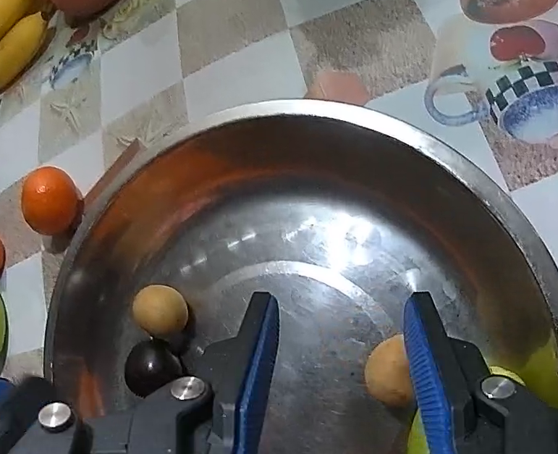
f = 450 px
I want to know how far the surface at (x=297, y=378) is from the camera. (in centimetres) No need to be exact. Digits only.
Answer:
18
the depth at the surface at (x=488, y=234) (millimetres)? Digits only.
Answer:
140
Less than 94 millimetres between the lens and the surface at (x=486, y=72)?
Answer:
No
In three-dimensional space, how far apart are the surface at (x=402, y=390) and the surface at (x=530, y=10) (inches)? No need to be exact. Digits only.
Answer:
7
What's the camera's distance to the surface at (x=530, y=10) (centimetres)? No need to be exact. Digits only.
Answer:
17
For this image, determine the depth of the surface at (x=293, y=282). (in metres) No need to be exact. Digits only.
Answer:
0.19
